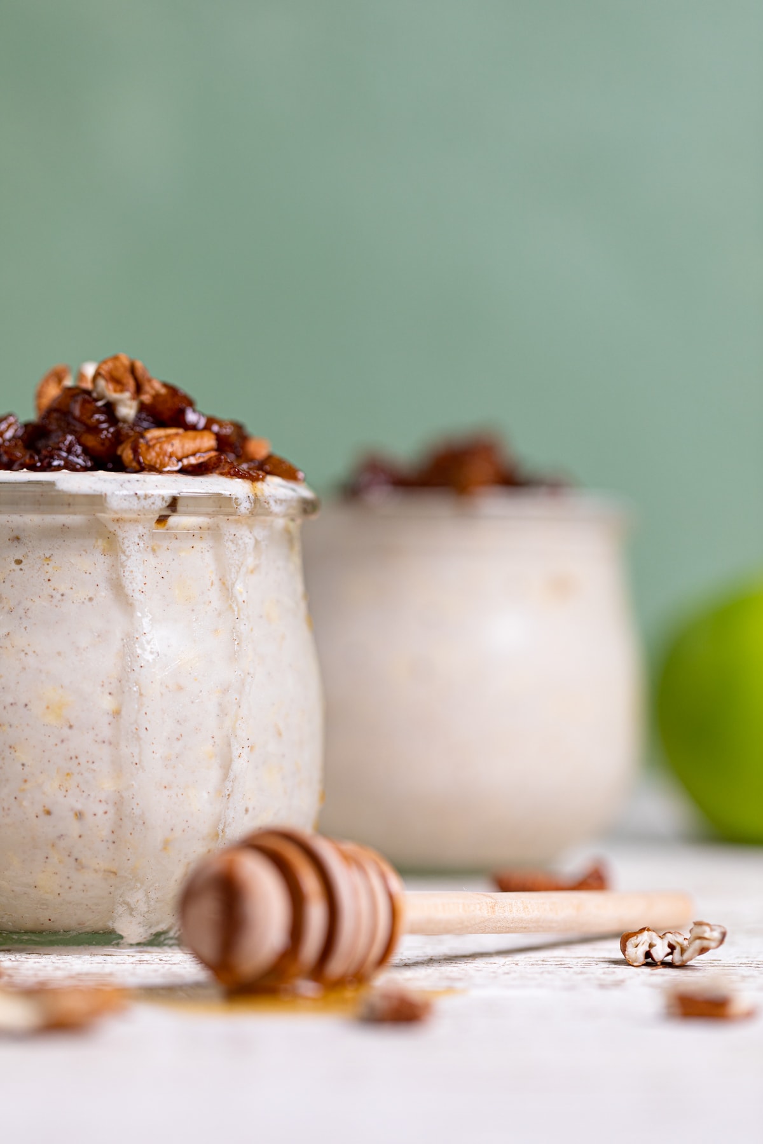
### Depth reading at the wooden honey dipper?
349 mm

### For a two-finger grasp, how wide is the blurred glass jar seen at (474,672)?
75 mm

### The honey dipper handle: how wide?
7 mm

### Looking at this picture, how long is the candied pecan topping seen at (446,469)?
51 mm

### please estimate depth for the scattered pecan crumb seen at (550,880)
456 mm

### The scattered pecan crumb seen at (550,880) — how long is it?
24 mm

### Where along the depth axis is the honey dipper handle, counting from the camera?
393 mm

